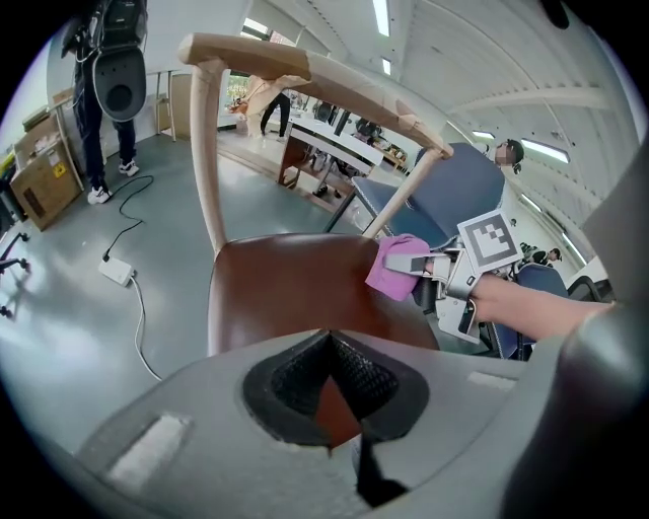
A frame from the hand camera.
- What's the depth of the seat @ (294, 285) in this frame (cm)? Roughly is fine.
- about 23 centimeters
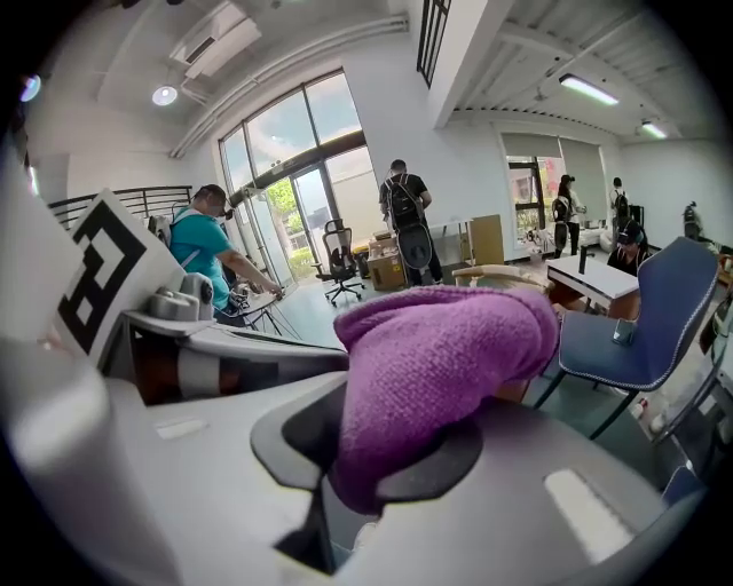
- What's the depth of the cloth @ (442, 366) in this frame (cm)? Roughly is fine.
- about 5 centimeters
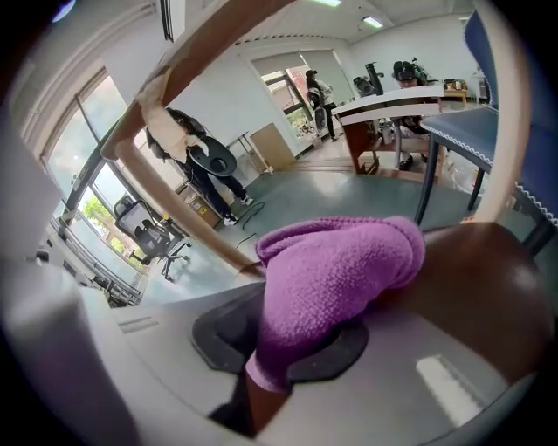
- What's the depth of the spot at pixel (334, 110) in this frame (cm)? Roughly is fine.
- about 60 centimeters
